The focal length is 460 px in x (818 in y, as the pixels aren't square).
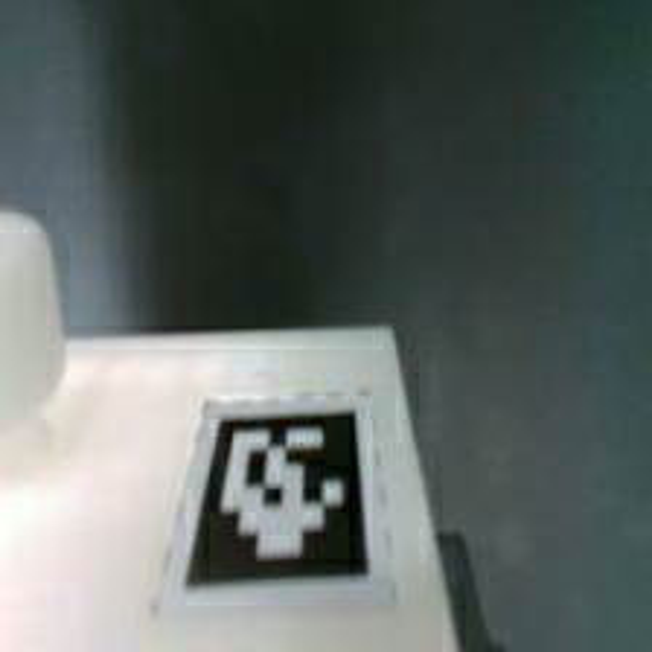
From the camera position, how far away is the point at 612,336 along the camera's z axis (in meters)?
0.143

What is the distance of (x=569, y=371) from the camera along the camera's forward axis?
14.6cm

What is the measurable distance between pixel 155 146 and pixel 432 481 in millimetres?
105

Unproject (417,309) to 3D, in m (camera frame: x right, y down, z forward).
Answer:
(0.027, -0.002, 0.142)

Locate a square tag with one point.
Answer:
(280, 496)

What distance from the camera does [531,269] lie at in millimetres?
139

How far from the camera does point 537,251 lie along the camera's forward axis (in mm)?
137

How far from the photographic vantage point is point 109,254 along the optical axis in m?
0.139

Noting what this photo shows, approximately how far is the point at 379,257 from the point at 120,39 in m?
0.080

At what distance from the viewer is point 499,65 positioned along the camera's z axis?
0.126m

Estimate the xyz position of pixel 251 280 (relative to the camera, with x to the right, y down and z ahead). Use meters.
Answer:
(-0.024, -0.007, 0.140)

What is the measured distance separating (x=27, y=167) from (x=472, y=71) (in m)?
0.128

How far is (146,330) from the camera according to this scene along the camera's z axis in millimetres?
145

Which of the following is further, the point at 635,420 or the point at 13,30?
the point at 635,420

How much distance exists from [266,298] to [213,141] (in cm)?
3.0

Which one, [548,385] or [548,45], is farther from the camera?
[548,385]

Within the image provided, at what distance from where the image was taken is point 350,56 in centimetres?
12.6
